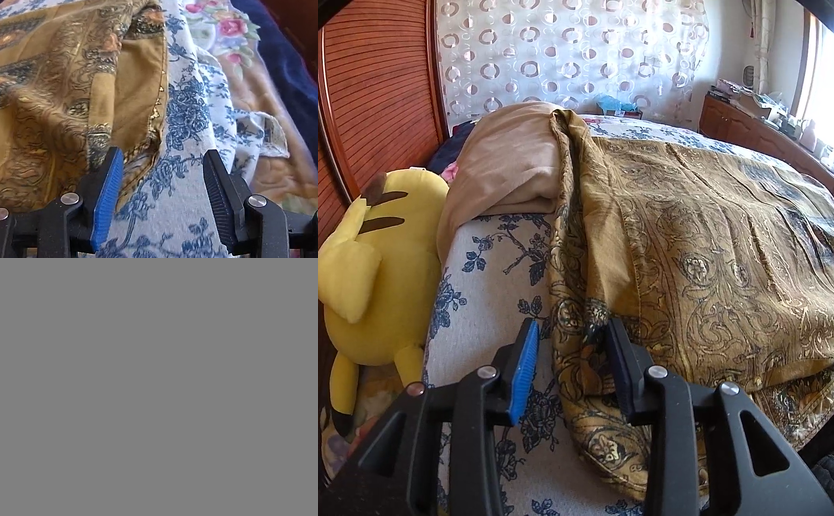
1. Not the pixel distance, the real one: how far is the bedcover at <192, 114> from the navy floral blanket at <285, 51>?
Roughly 62.6 cm
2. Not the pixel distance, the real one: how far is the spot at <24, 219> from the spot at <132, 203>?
Roughly 9.1 cm
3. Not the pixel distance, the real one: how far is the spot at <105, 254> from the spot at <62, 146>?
Roughly 7.4 cm
